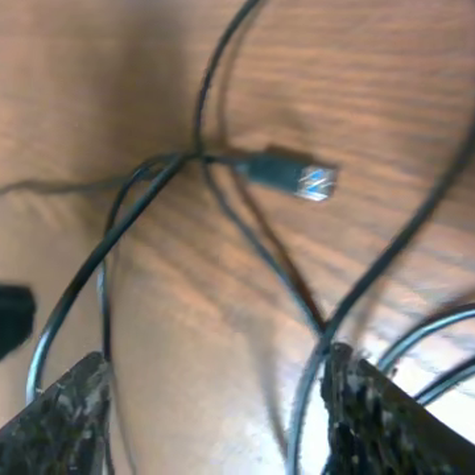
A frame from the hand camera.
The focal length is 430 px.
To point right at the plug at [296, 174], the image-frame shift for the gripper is up.
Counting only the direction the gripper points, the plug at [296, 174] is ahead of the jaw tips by 11.3 cm.
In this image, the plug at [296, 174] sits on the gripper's right.
